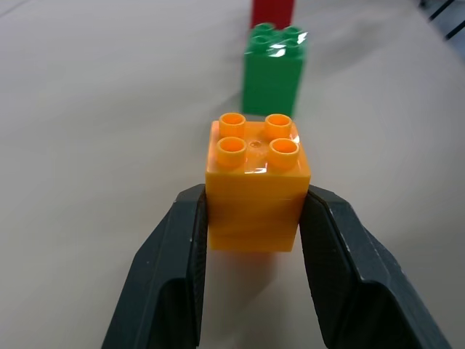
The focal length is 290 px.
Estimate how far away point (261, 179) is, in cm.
8.5
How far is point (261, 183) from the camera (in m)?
0.086
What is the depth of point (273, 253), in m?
0.099
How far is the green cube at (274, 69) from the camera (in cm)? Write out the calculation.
Physical size ~ 3.1 cm
Edges: (245, 66), (301, 73)
Size in the image = sqrt((301 - 245)**2 + (73 - 66)**2) = 56 px
Depth = focal length * physical size / size in the image = 290 * 3.1 / 56 = 16.1 cm
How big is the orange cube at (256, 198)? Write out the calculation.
Physical size ~ 4.5 cm
Edges: (255, 251), (259, 122)
Size in the image = sqrt((259 - 255)**2 + (251 - 122)**2) = 129 px
